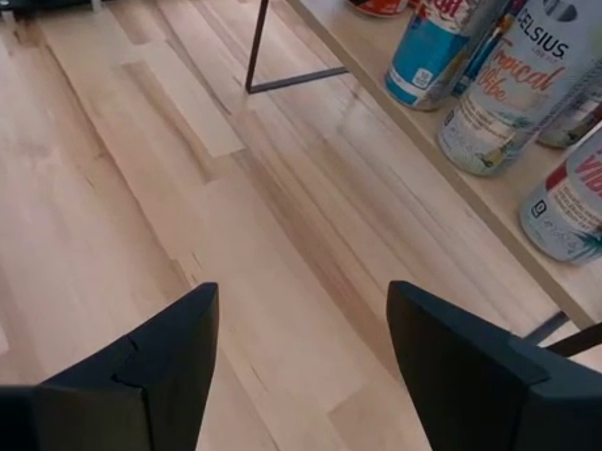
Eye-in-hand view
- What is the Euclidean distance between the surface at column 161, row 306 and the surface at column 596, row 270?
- About 31.6 centimeters
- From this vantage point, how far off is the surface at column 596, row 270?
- About 29.2 centimeters
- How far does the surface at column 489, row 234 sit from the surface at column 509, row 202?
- About 20.2 centimeters
